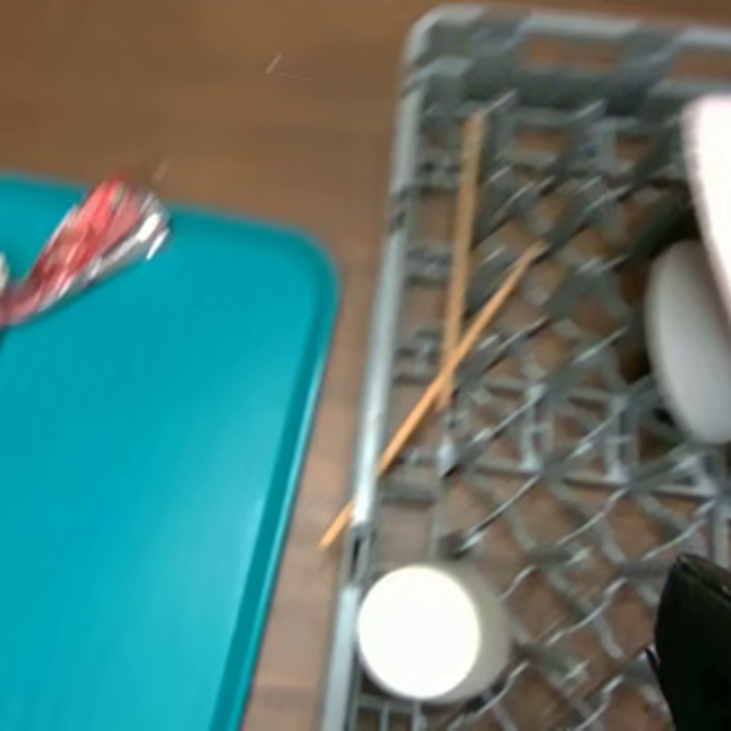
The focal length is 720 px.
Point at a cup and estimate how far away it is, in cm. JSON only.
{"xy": [434, 621], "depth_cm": 32.9}
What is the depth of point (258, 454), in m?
0.464
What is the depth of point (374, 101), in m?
0.555
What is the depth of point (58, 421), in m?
0.478
